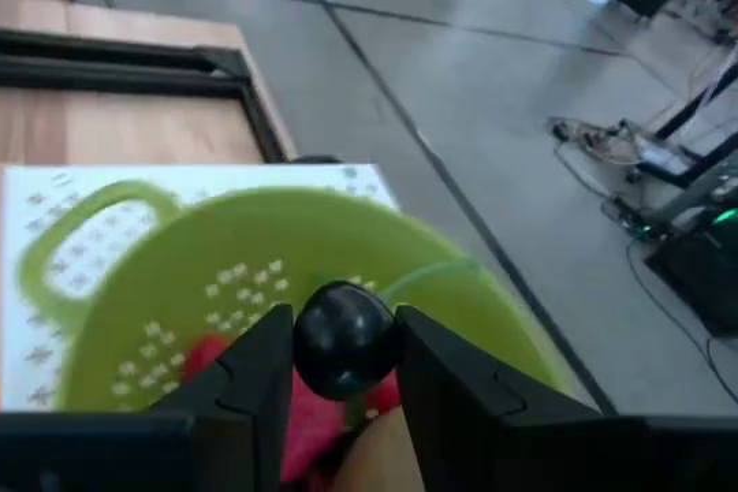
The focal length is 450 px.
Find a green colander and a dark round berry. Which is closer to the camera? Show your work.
Green colander: at (140, 293), depth ~ 13.2 cm
Dark round berry: at (343, 336), depth ~ 9.7 cm
Compare the depths: 9.7 < 13.2
Closer to the camera: dark round berry
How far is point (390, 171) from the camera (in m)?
1.91
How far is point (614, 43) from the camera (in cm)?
408.8
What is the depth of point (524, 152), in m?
2.37
